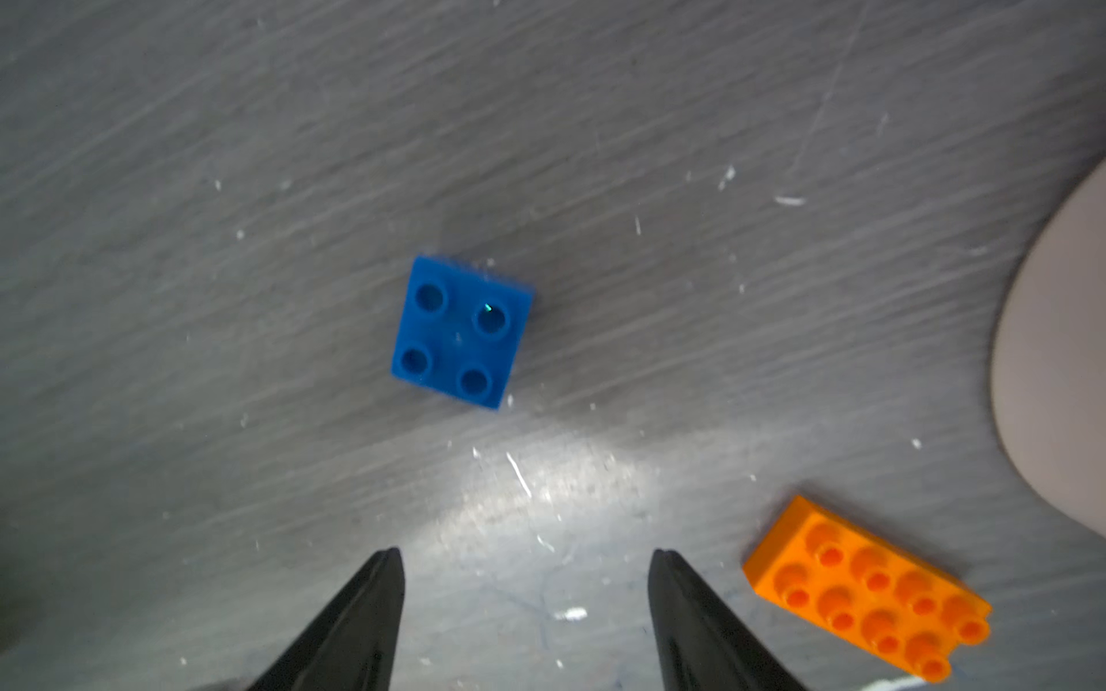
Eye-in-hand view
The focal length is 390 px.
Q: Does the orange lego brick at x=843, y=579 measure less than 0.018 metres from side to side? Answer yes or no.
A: no
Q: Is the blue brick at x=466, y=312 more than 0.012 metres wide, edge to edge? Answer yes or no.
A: yes
